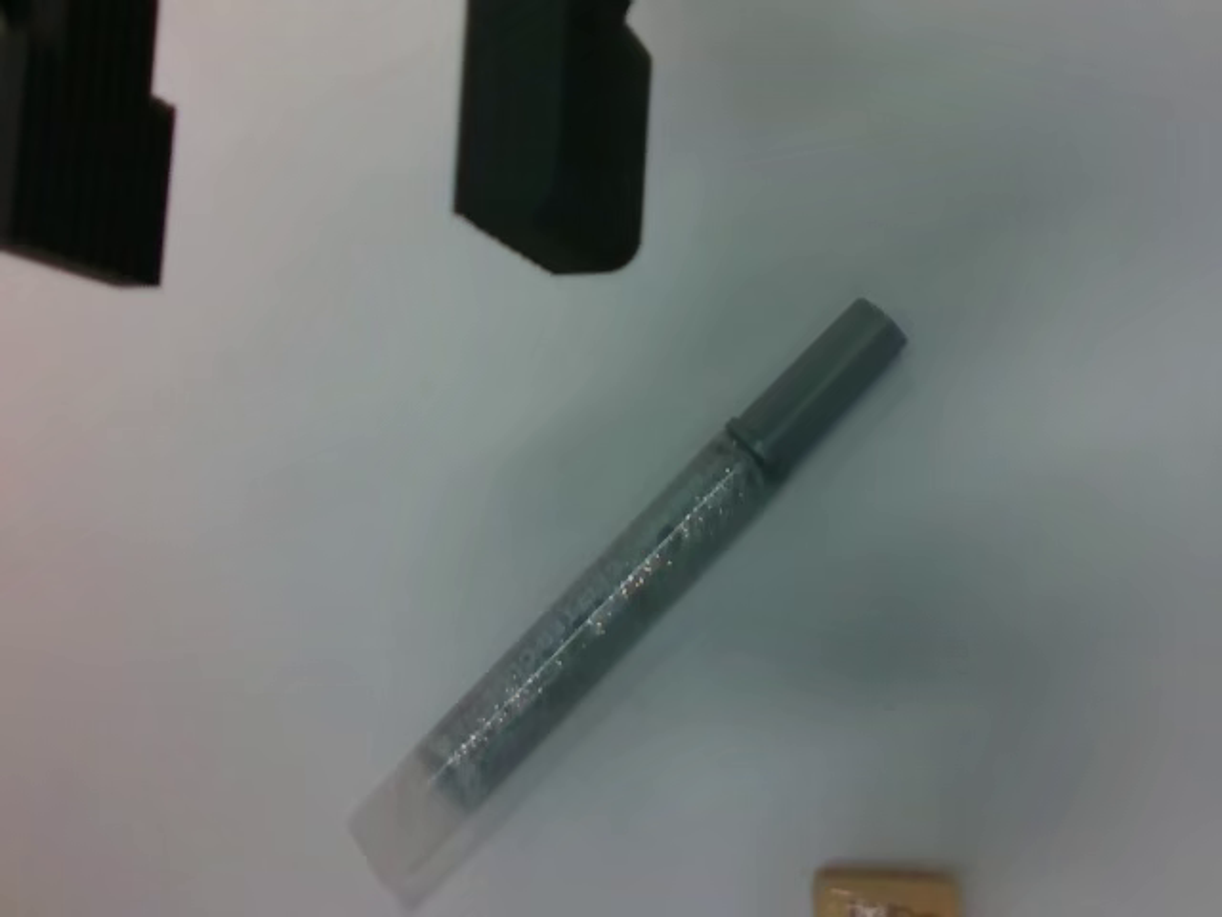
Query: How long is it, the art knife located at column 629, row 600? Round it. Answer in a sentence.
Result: End to end, the art knife located at column 629, row 600 spans about 13 cm.
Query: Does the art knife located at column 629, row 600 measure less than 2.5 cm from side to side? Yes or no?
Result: yes
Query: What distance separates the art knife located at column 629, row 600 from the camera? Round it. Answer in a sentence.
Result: From where the picture was taken, the art knife located at column 629, row 600 is about 20 cm away.
